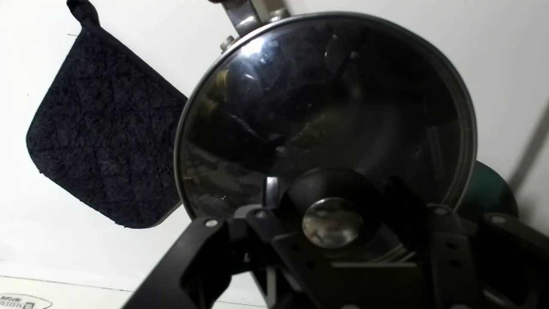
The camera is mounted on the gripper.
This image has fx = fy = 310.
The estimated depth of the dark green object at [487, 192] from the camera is 35 cm.
